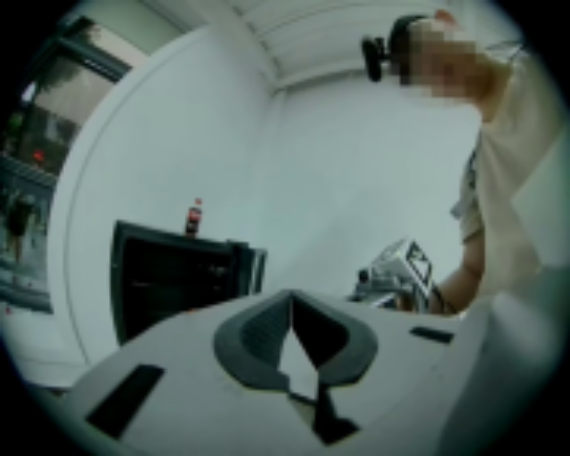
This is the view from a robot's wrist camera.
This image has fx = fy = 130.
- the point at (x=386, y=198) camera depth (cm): 59.0
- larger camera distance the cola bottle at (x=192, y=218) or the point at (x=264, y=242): point at (x=264, y=242)
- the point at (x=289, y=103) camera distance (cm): 106.0
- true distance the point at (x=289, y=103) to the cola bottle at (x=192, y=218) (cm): 138.5
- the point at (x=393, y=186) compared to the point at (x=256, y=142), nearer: point at (x=393, y=186)
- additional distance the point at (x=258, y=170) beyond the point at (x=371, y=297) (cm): 83.9
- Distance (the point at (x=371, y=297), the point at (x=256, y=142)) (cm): 125.7
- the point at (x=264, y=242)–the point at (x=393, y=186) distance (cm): 80.2
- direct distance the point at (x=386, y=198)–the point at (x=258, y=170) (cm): 87.5
